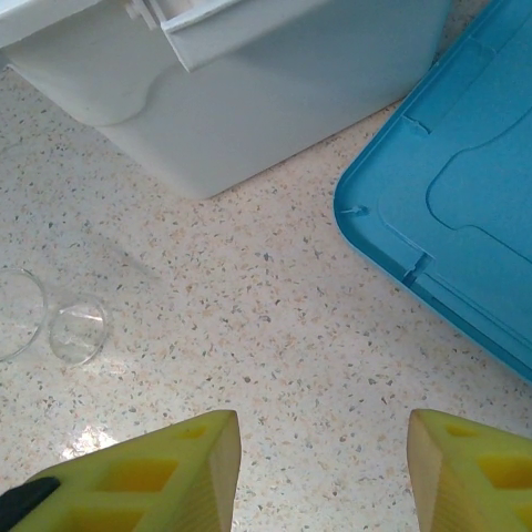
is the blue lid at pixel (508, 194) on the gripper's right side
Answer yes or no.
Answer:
Yes.
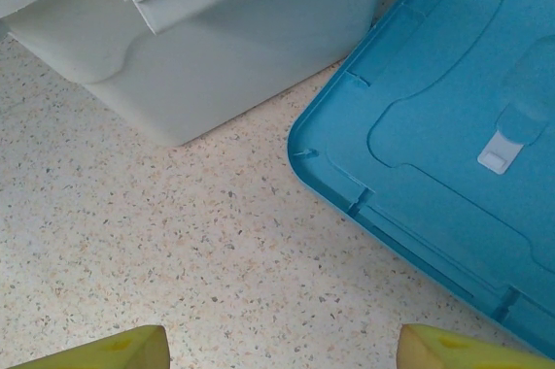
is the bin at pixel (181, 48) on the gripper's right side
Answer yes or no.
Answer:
No.
